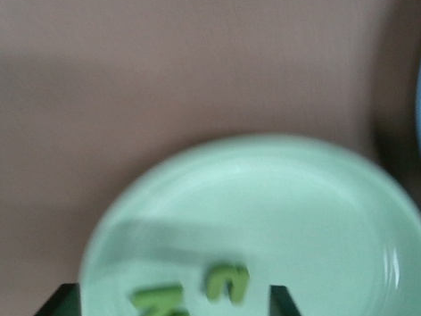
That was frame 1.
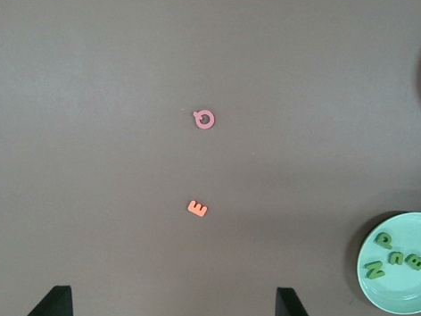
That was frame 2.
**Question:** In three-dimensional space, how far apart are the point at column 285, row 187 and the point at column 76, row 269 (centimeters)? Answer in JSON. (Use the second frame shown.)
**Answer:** {"answer_cm": 41.9}

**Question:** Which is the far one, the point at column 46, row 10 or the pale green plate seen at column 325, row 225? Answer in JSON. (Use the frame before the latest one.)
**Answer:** {"answer": "pale green plate seen at column 325, row 225"}

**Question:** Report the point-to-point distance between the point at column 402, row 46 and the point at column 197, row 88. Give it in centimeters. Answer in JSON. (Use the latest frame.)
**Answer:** {"answer_cm": 36.9}

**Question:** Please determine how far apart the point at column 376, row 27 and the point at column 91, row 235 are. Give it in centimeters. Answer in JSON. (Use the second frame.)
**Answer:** {"answer_cm": 62.9}

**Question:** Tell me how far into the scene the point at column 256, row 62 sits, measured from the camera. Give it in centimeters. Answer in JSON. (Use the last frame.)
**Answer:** {"answer_cm": 61.5}

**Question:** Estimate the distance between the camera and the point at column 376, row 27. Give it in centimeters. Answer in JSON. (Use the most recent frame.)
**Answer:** {"answer_cm": 62.3}

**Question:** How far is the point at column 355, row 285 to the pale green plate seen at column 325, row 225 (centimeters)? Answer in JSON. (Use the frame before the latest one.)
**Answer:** {"answer_cm": 4.7}

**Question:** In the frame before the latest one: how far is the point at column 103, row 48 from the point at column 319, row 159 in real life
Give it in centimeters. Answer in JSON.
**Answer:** {"answer_cm": 12.3}

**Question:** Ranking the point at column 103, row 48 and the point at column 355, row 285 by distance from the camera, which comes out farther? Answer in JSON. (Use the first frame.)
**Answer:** {"answer": "point at column 355, row 285"}

